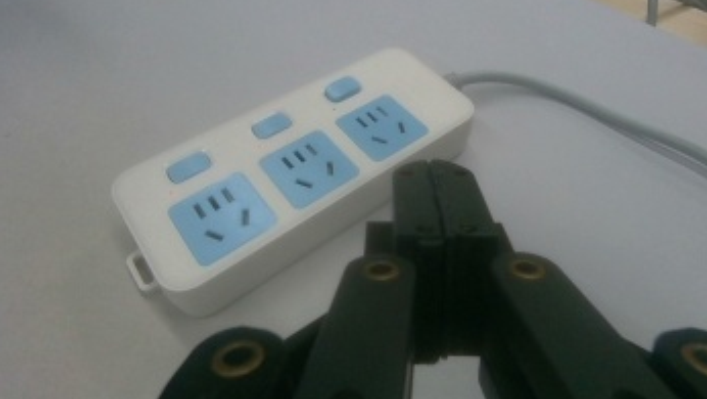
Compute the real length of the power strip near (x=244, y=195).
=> Around 180 mm
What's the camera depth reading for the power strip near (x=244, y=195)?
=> Around 190 mm
